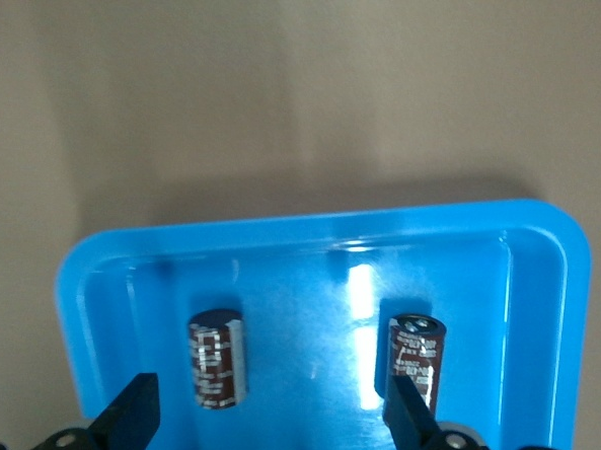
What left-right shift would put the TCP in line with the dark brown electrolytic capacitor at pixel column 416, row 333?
I'd say 7.0 centimetres right.
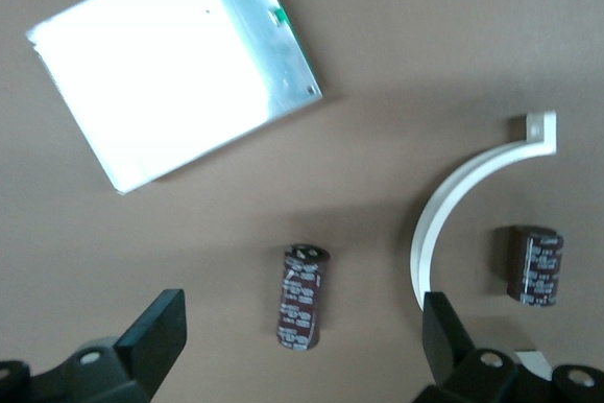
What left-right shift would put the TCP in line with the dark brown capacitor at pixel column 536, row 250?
I'd say 14.1 centimetres right.
